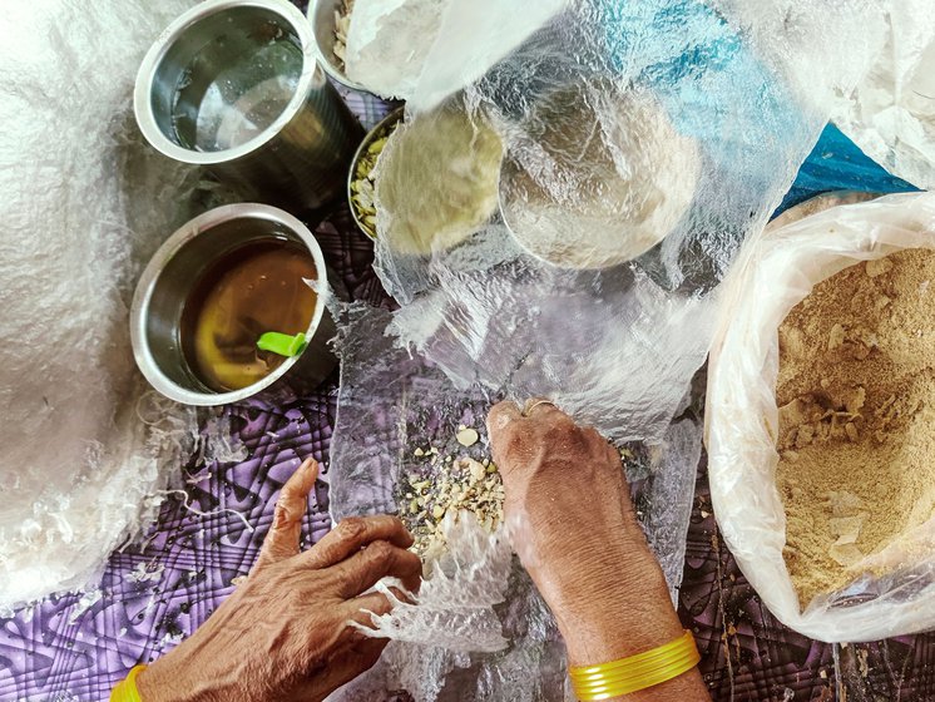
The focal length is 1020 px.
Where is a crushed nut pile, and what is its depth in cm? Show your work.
Location: (449, 493)
Edges: (412, 548), (479, 435)
Span in the image = sqrt((479 - 412)^2 + (548 - 435)^2) = 131 px
True span: about 7.2 cm
Depth = focal length * true span / span in the image = 1020 * 7.2 / 131 = 56.1 cm
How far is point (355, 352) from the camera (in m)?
0.59
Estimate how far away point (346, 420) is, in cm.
58.3
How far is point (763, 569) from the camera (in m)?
0.46
